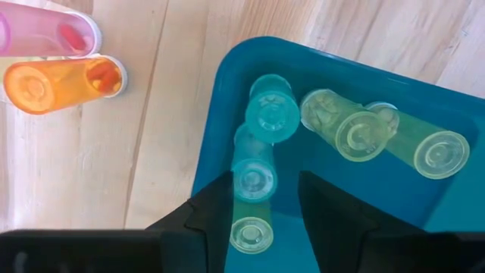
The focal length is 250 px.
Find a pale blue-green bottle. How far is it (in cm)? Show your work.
Location: (271, 111)
Opposite edges: (246, 108), (298, 108)
Size in pixels = 298 − 246 = 52 px
Actual size ≈ 2.1 cm
Depth = focal length × actual size ÷ size in pixels = 250 × 2.1 ÷ 52 = 10.1 cm
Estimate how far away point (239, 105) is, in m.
0.161
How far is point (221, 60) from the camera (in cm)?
15.6
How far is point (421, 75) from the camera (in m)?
0.155
